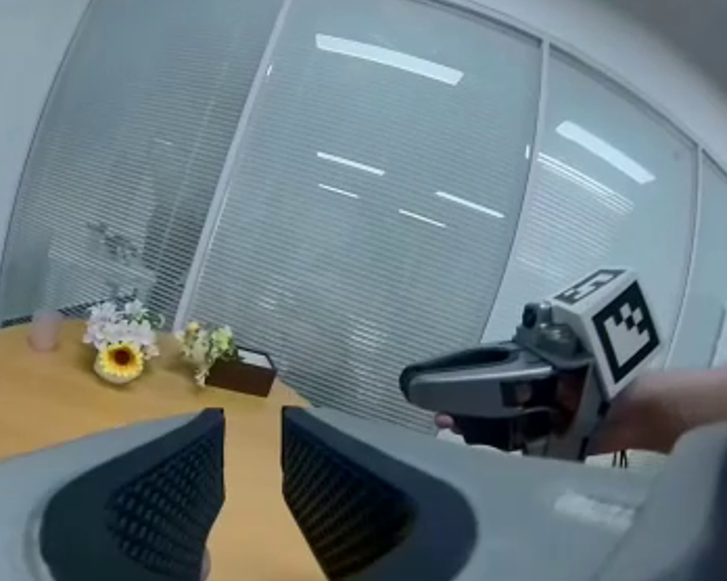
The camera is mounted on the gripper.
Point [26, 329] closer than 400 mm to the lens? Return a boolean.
False
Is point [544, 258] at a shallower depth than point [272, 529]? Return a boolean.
False
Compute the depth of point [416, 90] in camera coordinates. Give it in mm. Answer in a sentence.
Point [416, 90] appears at a camera distance of 1171 mm.
